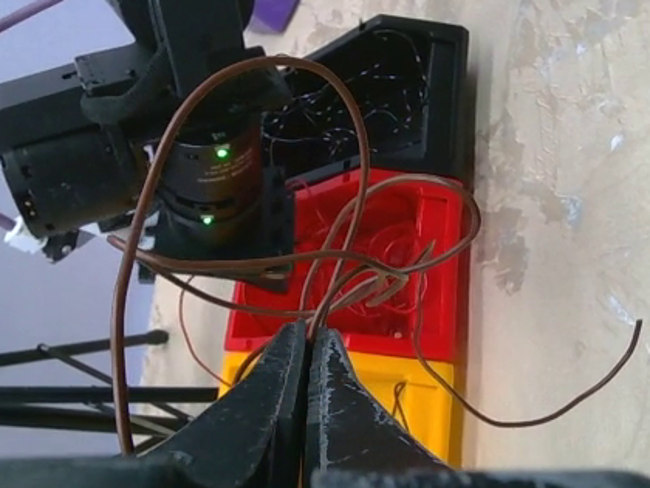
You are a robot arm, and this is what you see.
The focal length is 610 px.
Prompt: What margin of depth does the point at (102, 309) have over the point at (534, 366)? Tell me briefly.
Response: 16.4 inches behind.

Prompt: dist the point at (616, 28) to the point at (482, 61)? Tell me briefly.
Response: Best guess: 4.1 inches.

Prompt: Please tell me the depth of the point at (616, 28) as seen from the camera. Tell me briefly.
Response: Its depth is about 14.7 inches.

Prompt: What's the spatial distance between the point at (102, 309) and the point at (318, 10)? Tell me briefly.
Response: Around 17.7 inches, point to point.

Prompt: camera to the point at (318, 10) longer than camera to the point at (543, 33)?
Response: yes

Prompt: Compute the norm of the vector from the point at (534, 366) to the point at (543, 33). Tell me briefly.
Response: approx 9.0 inches

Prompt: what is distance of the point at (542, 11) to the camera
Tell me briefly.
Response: About 16.6 inches from the camera.

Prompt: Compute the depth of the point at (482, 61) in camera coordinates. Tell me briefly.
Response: The point at (482, 61) sits about 17.8 inches away.

